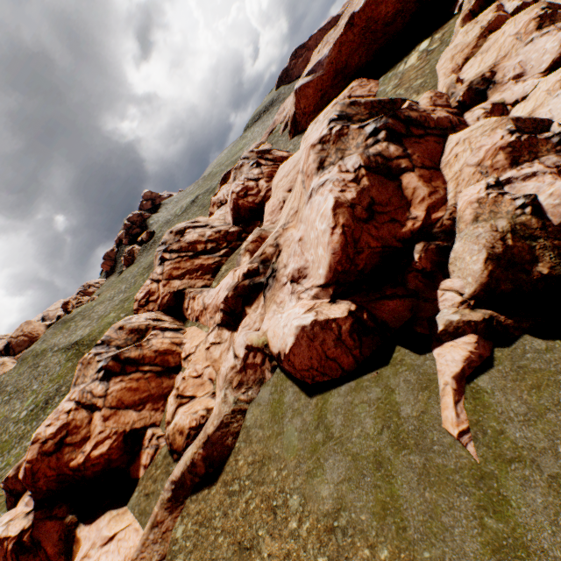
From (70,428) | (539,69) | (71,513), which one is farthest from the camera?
(70,428)

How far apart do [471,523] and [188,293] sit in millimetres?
29335

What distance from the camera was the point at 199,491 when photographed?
15281mm

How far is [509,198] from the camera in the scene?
35.5 ft

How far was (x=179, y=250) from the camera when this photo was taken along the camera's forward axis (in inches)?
1400

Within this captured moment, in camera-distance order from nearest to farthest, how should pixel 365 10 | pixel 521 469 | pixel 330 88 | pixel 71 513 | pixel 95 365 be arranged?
1. pixel 521 469
2. pixel 71 513
3. pixel 95 365
4. pixel 365 10
5. pixel 330 88

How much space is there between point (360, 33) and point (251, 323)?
149ft

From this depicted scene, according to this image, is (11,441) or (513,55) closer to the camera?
(513,55)

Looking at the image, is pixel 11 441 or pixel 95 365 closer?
pixel 95 365

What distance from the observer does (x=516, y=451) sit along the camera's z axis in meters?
8.09

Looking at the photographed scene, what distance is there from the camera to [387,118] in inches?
633

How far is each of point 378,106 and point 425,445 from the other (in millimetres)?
20095

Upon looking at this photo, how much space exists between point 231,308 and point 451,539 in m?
17.7

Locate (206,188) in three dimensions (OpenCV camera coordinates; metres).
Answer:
(-19.16, -23.70, 72.56)

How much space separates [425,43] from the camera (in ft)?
108

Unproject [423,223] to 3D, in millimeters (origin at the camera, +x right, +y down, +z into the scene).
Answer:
(6782, -2717, 13273)

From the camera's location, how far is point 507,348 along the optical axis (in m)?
9.68

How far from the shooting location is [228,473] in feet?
48.1

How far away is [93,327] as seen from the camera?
51906 millimetres

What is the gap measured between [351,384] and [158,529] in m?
13.3

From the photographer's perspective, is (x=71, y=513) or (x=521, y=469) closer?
(x=521, y=469)

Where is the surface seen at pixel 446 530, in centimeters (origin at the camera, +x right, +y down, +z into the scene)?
(479, 722, 809)

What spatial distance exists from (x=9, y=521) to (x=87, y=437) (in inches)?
278
